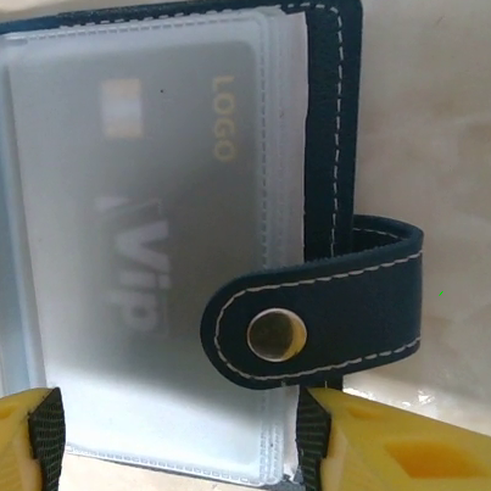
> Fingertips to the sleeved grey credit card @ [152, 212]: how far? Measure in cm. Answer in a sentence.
Right now, the sleeved grey credit card @ [152, 212] is 4.0 centimeters from the gripper tips.
